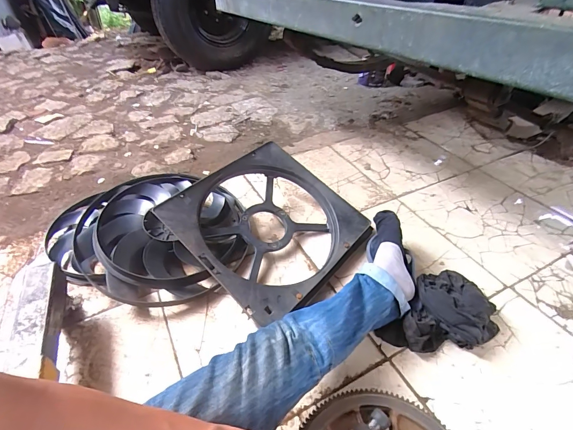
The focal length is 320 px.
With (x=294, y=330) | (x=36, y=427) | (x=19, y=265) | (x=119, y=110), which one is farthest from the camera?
(x=119, y=110)

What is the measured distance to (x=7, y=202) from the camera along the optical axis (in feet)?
3.404

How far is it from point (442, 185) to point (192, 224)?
883mm

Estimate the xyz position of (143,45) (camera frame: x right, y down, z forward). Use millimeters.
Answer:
(-1127, -1330, 2394)

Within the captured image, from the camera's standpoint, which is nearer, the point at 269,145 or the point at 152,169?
the point at 269,145

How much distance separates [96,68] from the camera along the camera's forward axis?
6.649 ft

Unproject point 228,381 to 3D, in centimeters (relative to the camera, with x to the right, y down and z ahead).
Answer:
(-8.3, 23.2, 45.3)

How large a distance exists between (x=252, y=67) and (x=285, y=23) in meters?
1.197

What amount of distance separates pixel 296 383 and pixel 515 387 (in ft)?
1.568

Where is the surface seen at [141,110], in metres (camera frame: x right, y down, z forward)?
(-0.760, -0.545, 1.606)

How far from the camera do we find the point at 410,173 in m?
1.229

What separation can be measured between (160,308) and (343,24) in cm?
82.1

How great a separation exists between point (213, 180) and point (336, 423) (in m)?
0.633

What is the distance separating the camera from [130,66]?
80.20 inches

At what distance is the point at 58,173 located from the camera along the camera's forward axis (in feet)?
3.805

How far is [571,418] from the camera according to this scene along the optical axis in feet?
2.112

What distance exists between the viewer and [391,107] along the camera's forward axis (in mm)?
1615

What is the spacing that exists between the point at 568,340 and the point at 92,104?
212.5 cm

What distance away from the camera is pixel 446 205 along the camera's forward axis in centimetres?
109.7

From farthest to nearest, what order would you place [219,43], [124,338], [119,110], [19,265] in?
[219,43], [119,110], [19,265], [124,338]

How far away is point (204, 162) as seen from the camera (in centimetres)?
127.3

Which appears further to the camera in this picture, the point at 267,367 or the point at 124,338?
the point at 124,338

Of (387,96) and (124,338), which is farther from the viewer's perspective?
(387,96)
